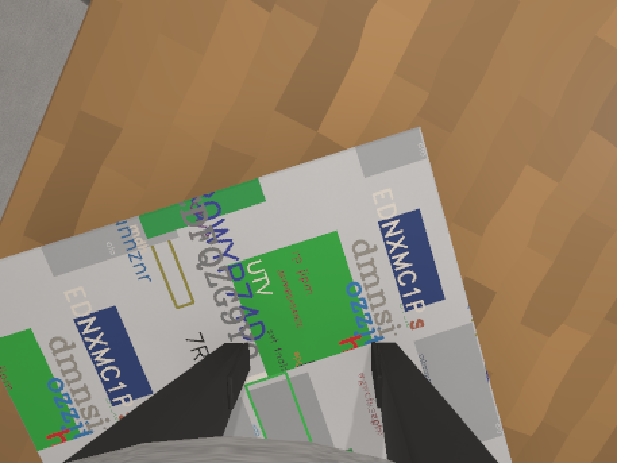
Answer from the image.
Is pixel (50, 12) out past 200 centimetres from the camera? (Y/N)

N.

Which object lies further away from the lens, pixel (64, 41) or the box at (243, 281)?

Pixel (64, 41).

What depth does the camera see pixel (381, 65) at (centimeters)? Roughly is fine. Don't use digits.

Sixteen centimetres.

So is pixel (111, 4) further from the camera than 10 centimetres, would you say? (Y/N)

Y.

